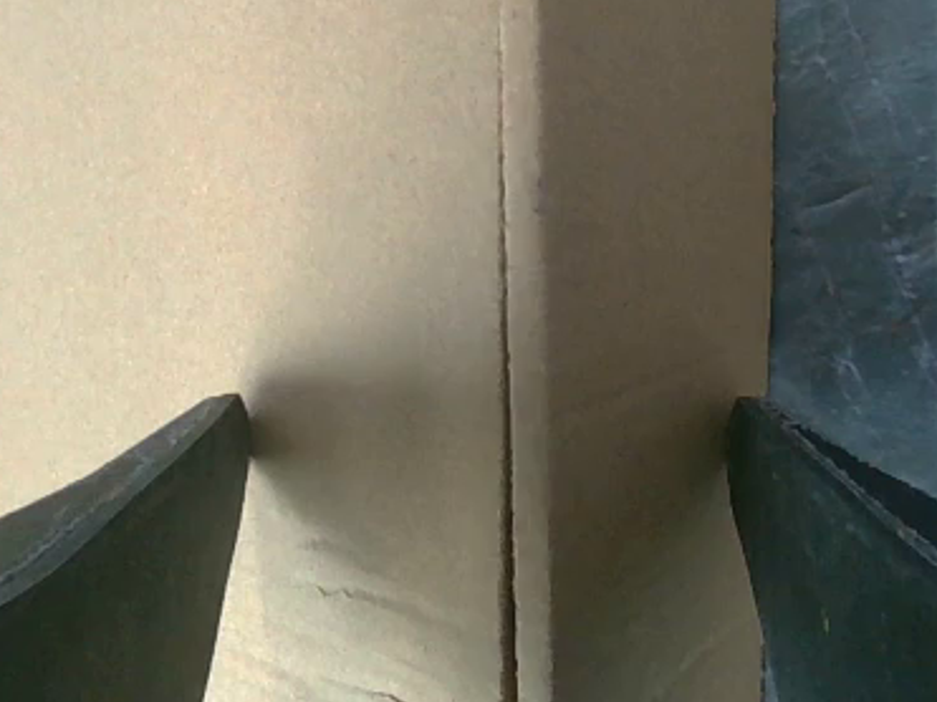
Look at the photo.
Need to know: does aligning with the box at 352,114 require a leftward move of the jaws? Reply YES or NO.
YES

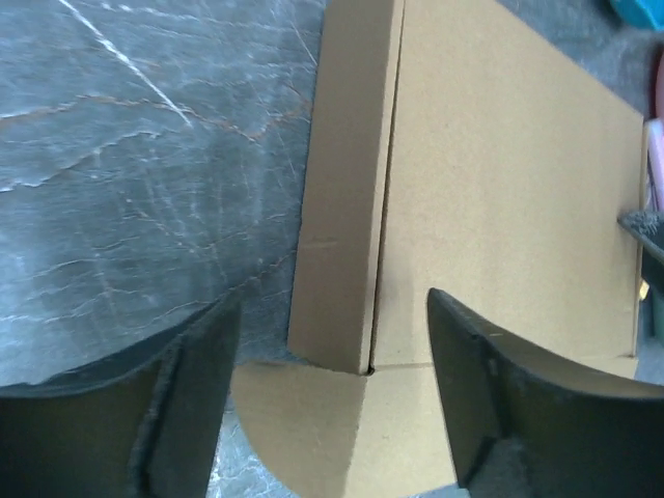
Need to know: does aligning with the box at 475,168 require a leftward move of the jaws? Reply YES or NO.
NO

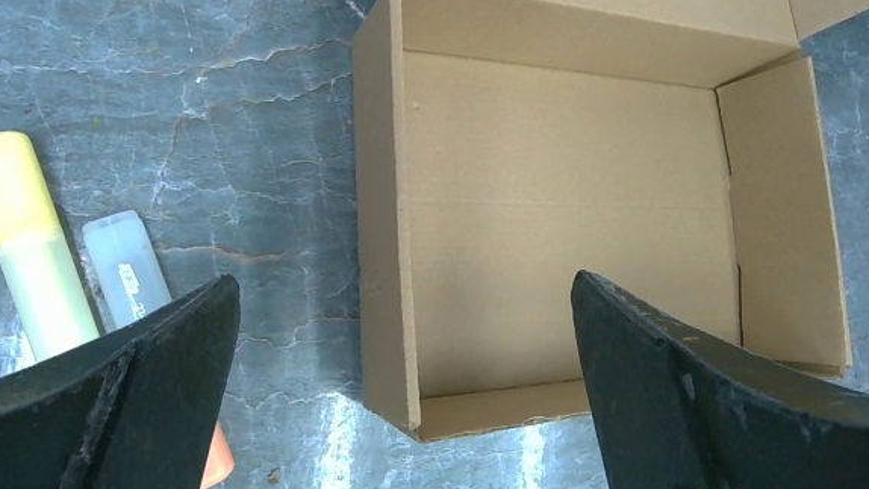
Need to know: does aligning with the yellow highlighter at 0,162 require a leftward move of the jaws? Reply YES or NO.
YES

